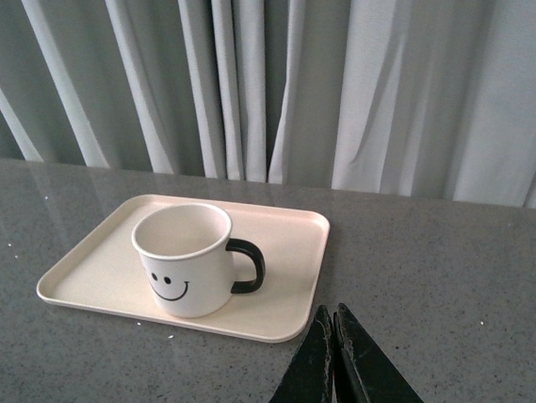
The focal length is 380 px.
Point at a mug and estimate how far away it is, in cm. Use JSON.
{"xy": [185, 244], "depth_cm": 42.0}
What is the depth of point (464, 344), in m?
0.360
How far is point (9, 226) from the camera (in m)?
0.528
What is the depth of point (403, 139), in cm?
53.8
